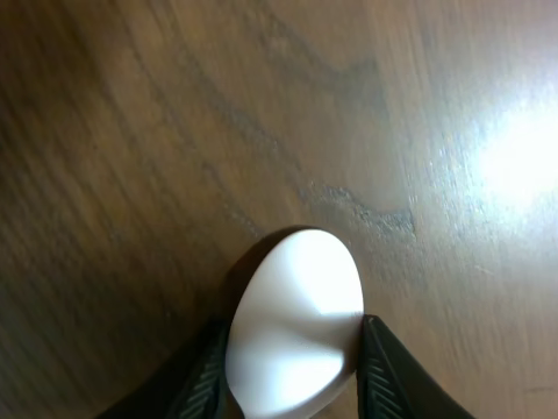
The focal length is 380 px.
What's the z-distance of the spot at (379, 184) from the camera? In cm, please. The spot at (379, 184) sits about 8.9 cm away.
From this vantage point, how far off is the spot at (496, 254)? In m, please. 0.094 m from the camera.
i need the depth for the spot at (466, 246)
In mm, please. The depth is 93 mm.
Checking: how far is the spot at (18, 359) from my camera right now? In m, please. It's about 0.098 m away.
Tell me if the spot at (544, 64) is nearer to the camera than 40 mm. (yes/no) No
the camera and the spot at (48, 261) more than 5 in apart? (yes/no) No
